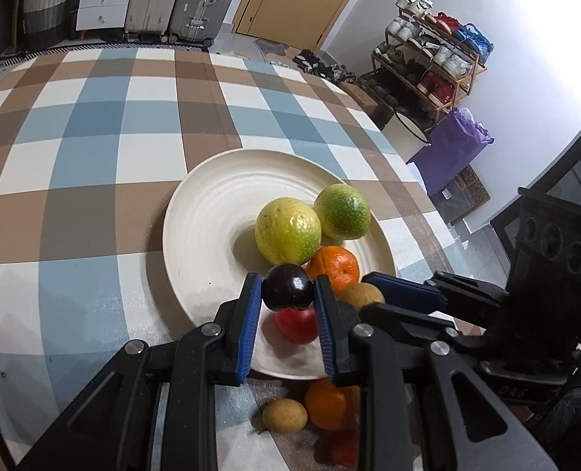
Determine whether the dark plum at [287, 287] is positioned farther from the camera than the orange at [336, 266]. no
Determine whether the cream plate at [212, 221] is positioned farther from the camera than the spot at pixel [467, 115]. no
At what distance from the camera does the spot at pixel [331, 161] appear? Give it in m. 0.33 metres
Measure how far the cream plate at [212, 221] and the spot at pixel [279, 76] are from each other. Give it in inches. 14 inches
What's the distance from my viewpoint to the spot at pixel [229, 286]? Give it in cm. 19 centimetres
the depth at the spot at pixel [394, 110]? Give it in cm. 142 centimetres
